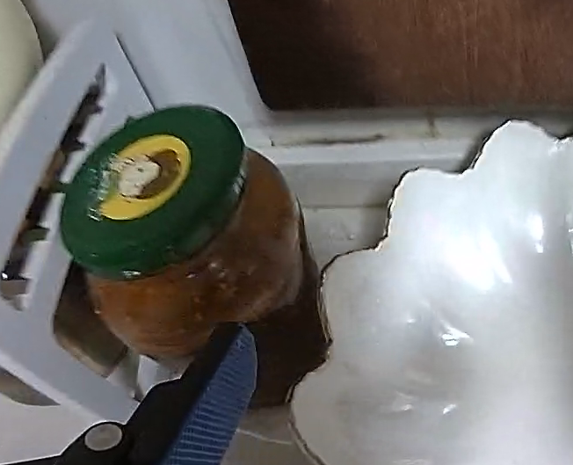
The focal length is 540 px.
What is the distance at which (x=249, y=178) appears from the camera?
217 millimetres

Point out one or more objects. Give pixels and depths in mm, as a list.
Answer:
- green lid (153, 195): 196 mm

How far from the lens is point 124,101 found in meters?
0.292

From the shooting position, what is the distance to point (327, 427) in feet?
0.693

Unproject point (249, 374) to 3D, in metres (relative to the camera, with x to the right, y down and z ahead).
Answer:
(-0.009, 0.031, 0.117)

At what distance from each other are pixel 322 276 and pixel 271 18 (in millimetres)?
118

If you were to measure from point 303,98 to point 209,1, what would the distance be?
0.245 feet

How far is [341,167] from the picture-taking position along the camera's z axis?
1.072 ft

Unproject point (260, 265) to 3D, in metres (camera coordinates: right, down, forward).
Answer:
(-0.010, 0.013, 0.209)

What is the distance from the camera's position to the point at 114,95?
283 mm

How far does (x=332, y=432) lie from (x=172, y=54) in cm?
22.2

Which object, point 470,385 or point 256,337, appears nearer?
point 256,337

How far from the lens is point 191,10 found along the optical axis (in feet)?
0.903

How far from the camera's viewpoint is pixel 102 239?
191 mm

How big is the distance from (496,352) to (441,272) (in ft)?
0.164

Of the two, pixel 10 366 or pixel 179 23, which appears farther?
pixel 179 23

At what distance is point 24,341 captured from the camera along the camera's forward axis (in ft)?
0.662

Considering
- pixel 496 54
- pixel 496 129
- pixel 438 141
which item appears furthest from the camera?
pixel 438 141
